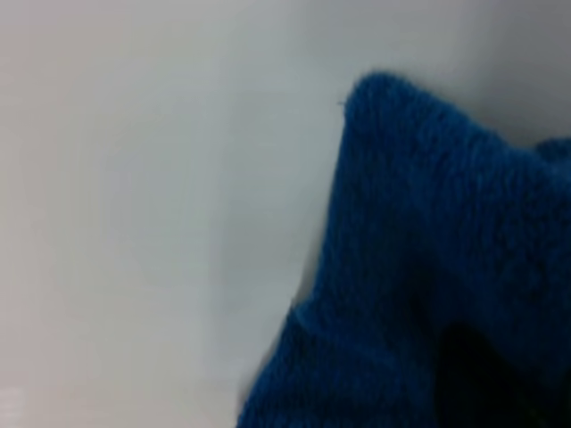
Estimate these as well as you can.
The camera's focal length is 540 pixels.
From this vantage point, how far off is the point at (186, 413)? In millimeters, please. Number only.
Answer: 151
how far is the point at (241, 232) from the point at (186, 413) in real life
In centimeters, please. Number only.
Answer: 5.5
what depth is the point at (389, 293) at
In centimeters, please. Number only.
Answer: 13.6
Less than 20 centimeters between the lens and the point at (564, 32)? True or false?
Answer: true
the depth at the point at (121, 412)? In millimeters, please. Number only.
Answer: 153
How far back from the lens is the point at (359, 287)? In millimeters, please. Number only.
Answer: 135
